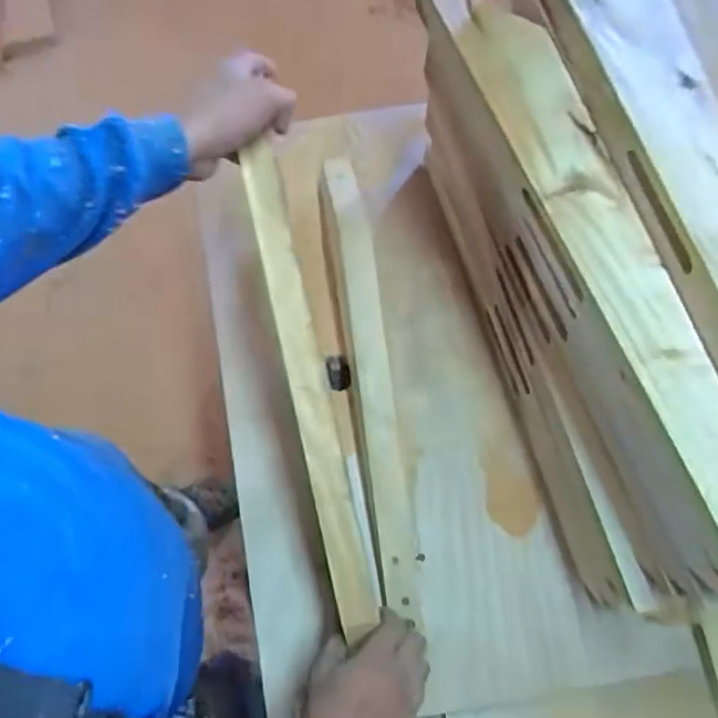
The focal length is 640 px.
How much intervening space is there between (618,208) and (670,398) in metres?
0.152

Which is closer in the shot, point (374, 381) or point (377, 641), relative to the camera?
point (377, 641)

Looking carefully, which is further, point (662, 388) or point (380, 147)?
point (380, 147)

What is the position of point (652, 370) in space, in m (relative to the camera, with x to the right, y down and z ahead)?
(0.202, 0.009, 0.461)

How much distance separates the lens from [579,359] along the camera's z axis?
0.545 metres

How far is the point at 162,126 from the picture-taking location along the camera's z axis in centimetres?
46.5

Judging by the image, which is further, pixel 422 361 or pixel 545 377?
pixel 422 361

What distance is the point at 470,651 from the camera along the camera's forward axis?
615mm

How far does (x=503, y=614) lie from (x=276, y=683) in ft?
0.770

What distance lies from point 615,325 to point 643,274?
0.161 ft

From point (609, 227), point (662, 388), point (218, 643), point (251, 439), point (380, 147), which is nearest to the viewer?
point (662, 388)

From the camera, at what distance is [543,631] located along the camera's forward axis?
2.060ft

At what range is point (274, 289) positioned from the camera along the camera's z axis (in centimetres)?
53.7

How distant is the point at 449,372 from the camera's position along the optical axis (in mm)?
736

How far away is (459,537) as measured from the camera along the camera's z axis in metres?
0.652

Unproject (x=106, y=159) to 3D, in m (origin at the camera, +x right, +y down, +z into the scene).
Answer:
(-0.177, -0.139, 0.443)

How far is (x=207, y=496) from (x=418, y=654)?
0.875 metres

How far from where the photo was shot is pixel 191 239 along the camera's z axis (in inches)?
52.49

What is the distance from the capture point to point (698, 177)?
0.492 metres

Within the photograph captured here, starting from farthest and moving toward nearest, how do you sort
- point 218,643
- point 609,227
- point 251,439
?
point 218,643
point 251,439
point 609,227

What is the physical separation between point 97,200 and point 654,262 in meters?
0.410

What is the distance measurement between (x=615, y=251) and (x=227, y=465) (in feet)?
3.510

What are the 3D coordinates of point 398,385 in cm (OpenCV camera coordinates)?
(4.4, 3.1, 72.5)
